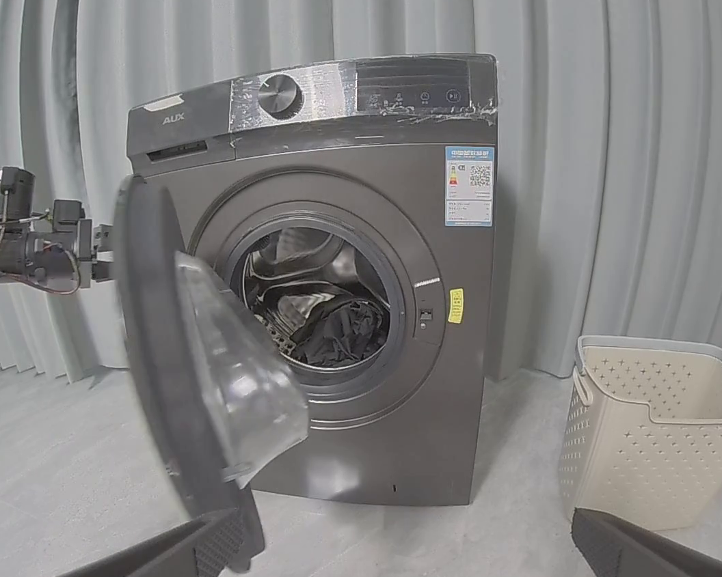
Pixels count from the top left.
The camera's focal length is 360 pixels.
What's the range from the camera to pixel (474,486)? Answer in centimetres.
73.3
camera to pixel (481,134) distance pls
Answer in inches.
17.9
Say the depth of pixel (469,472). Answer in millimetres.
628
